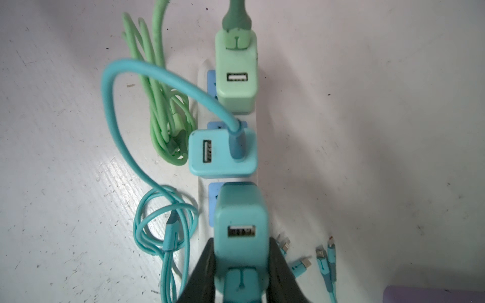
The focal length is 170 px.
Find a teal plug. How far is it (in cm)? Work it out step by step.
Pixel: (241, 217)
Edges: (214, 239), (268, 239)
Size in pixels = 268 - 214 = 54 px
Real size ~ 2.5 cm
Depth = focal length * real size / size in pixels = 170 * 2.5 / 54 = 7.9 cm
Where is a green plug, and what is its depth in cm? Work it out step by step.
Pixel: (236, 20)
Edges: (222, 24), (251, 24)
Size in pixels = 251 - 222 = 29 px
Real size ~ 1.5 cm
Depth = focal length * real size / size in pixels = 170 * 1.5 / 29 = 8.8 cm
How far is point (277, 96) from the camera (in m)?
0.178
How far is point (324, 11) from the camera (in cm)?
18.6
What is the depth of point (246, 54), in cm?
10.0
